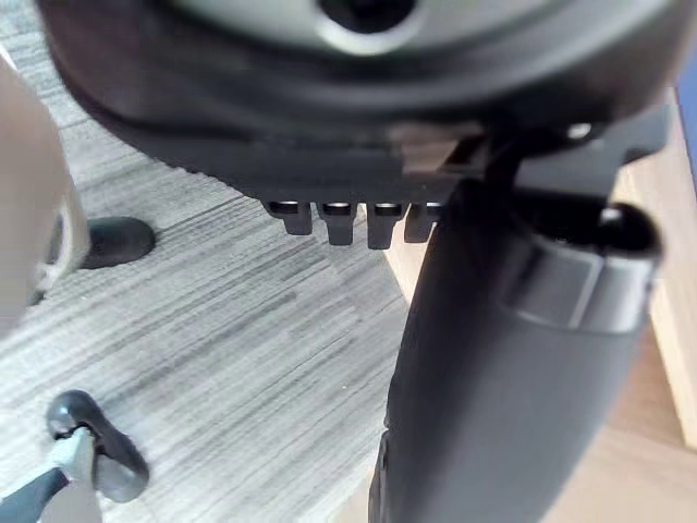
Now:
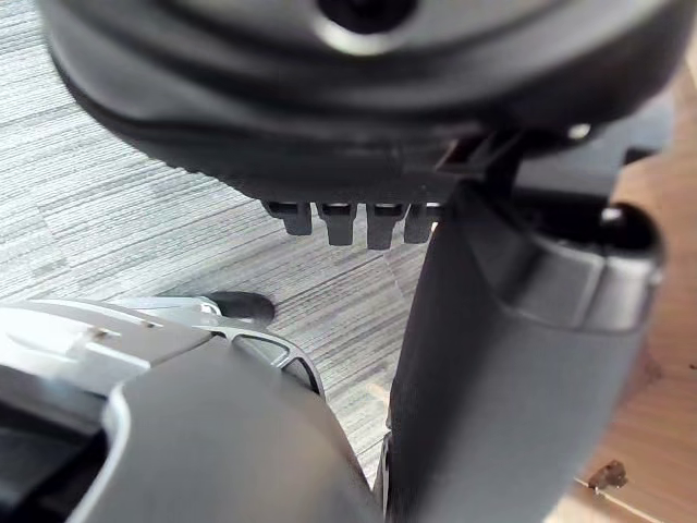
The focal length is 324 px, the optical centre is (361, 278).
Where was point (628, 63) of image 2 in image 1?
on the gripper
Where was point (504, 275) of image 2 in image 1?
on the gripper
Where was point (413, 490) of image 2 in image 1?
on the gripper
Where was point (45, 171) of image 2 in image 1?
out of view
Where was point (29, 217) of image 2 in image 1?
out of view
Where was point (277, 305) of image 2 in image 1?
[159, 233]
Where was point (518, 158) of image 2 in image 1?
on the gripper
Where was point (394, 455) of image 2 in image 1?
on the gripper
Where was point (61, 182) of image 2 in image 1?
out of view
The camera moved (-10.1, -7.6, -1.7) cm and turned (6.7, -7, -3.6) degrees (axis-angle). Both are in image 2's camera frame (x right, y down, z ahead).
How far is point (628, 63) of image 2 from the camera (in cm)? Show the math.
In image 1: it moves with the camera, so can't triangulate
Depth: about 3.7 cm
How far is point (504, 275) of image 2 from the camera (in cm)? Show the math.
In image 1: it moves with the camera, so can't triangulate
Depth: about 4.3 cm
